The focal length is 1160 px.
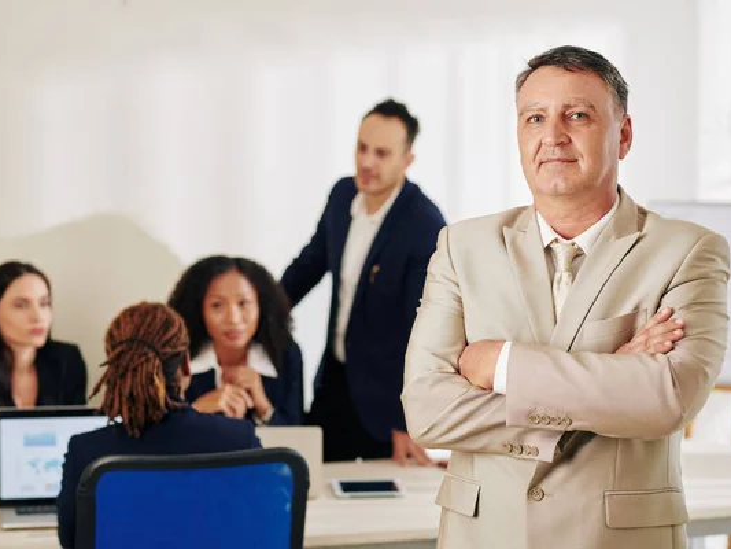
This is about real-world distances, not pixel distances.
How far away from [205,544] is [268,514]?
14 cm

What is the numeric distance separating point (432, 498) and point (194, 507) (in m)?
1.09

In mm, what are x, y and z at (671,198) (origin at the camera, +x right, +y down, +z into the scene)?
(1209, -301, 4598)

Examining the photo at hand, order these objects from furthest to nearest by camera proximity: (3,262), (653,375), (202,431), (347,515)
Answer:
(3,262) → (347,515) → (202,431) → (653,375)

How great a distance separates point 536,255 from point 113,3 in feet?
7.47

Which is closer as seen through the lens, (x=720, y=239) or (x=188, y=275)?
(x=720, y=239)

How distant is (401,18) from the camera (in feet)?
13.8

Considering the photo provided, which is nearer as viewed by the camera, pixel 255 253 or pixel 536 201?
pixel 536 201

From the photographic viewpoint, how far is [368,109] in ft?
13.6

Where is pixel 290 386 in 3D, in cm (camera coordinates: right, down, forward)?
(-26, 38, 395)

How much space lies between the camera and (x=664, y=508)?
1.96 metres

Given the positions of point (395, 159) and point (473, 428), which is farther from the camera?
point (395, 159)

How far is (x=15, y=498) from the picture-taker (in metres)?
3.21

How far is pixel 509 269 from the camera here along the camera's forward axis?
6.75ft

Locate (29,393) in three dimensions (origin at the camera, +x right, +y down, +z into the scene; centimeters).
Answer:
(-105, 37, 365)

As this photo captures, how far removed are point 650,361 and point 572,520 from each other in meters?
0.30

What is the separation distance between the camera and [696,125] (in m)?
4.63

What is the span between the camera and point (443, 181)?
428 centimetres

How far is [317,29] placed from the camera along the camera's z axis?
4094 mm

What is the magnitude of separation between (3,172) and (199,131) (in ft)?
2.16

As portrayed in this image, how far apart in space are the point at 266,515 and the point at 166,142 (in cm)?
182

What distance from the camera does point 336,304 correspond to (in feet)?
13.3

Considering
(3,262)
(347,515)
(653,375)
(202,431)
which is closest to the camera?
(653,375)
